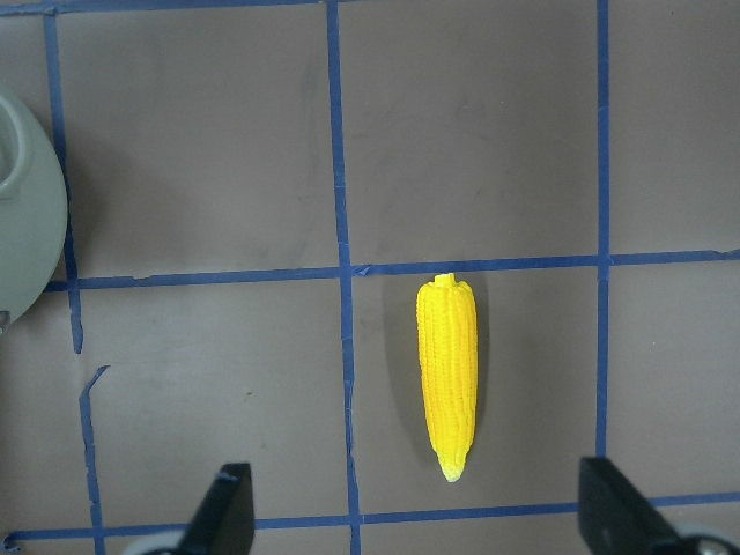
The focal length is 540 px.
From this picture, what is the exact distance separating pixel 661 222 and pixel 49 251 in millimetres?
519

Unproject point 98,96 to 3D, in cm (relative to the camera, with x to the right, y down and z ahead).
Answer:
(-23.5, -15.8, 46.1)

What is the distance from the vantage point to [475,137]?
47.3 cm

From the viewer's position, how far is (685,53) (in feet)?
1.540

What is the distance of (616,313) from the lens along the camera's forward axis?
49.5 cm

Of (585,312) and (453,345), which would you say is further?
(585,312)

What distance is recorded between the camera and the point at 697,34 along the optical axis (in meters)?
0.468

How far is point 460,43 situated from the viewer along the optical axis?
0.464 m

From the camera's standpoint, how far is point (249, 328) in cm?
48.8

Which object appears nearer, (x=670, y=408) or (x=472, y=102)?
(x=472, y=102)

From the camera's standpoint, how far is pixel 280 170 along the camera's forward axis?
1.550 ft

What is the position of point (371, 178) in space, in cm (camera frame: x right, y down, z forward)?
(0.0, -8.9, 47.5)

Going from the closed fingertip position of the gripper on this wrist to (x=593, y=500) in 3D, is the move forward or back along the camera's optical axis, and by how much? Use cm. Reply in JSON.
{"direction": "back", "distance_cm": 2.5}

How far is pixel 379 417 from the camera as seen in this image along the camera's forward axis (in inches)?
19.72

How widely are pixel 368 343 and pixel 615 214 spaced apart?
0.829 ft

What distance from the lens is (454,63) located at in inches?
18.33

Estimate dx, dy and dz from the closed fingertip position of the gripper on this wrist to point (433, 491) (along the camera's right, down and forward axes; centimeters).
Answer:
(4.6, 14.4, 35.0)

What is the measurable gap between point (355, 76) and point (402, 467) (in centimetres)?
35.8

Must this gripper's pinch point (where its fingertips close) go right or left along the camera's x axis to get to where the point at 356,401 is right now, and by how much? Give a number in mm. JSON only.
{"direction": "left", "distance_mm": 26}

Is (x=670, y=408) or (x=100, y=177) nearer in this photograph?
(x=100, y=177)

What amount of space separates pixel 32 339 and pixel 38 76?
230 mm

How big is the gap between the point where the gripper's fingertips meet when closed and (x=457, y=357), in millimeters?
300

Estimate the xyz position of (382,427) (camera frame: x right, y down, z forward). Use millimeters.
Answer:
(10, 138, 502)

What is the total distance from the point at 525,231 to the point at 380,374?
185 mm

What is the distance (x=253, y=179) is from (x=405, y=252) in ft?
0.488
